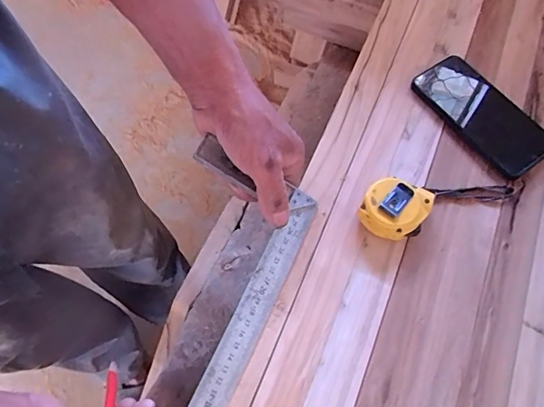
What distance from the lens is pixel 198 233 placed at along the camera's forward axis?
1.255 m

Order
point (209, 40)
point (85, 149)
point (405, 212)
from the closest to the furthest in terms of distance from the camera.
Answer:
point (209, 40) < point (405, 212) < point (85, 149)

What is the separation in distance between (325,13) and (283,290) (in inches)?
18.01

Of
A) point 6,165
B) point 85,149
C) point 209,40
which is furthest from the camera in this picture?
point 85,149

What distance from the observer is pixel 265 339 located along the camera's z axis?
0.355 metres

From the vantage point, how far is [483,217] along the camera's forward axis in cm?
40.9

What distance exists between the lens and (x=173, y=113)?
1444mm

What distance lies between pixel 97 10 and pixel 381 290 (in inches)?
67.76

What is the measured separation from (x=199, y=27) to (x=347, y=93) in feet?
0.681

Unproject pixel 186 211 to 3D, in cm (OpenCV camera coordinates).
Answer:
(-25.9, 2.6, 128.6)

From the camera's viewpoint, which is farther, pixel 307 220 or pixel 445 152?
pixel 445 152

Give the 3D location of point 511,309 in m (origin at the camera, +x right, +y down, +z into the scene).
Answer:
(0.215, 0.095, 0.362)

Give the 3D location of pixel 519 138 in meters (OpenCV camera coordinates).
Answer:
(0.270, -0.070, 0.447)

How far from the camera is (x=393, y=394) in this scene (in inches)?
13.20

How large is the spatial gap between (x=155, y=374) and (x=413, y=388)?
0.290 m

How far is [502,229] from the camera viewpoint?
0.402m

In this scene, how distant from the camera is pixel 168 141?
4.574 ft

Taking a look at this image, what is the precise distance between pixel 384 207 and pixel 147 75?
135.8cm

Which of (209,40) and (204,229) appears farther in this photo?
(204,229)

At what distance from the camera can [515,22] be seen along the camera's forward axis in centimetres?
55.9

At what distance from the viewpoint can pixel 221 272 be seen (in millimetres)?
481

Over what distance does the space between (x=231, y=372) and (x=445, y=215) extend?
0.251m

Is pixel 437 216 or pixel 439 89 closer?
pixel 437 216
